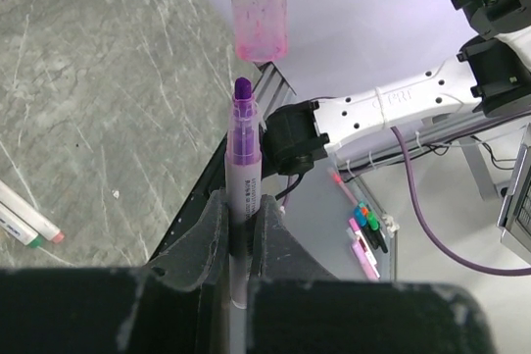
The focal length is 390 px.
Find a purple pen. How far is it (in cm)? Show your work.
Position in the image: (243, 156)
Edges: (226, 192), (260, 192)
Apparent size = 260 - 226 = 34 px
True size ≈ 1.1 cm
Depth = focal length * true size / apparent size = 390 * 1.1 / 34 = 12.6 cm
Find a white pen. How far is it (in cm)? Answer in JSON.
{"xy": [34, 222], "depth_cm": 32.6}
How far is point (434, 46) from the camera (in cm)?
69.8
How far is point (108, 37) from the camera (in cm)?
47.4
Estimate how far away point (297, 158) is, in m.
0.491
